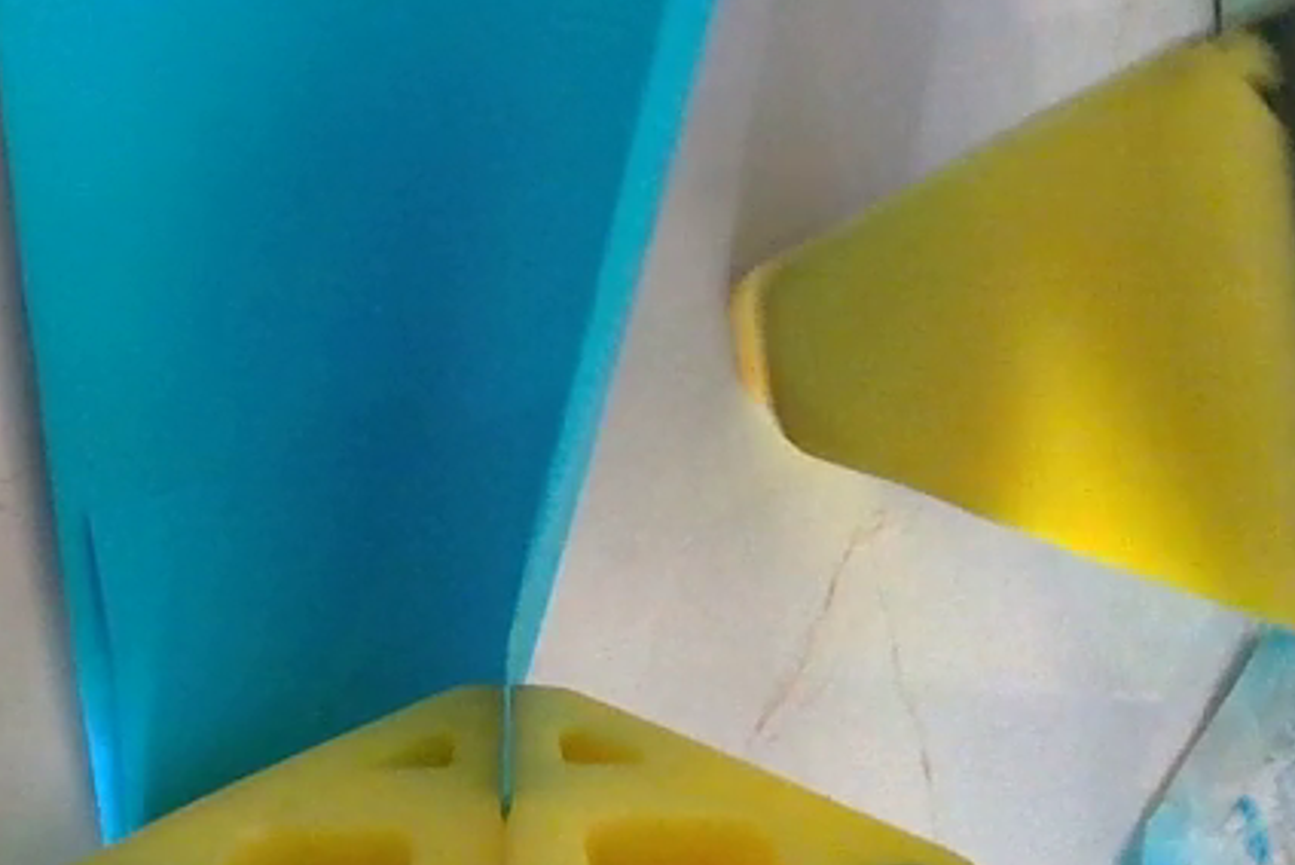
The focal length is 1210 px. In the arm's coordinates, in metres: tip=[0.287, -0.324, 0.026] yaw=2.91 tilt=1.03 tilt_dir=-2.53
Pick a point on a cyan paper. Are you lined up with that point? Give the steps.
Cyan paper: pixel (334, 93)
Where the gripper would land if lowered vertically: (408, 741)
Offset right in the image ~ -0.012 m
Offset up in the image ~ 0.053 m
Image right, in the arm's axes = (cos(yaw), sin(yaw)) = (cos(2.91), sin(2.91)) = (-0.973, 0.230)
Image up, in the arm's axes = (-sin(yaw), cos(yaw)) = (-0.230, -0.973)
Move = offset right * image right + offset up * image up = -0.012 * (-0.973, 0.230) + 0.053 * (-0.230, -0.973) = (-0.001, -0.054) m
Goal = tip + move = (0.287, -0.324) + (-0.001, -0.054) = (0.286, -0.378) m
Length of the move = sqrt((-0.001)**2 + (-0.054)**2) = 0.054 m
Lined up (within 0.02 m)? 0.054 >= 0.02, so no
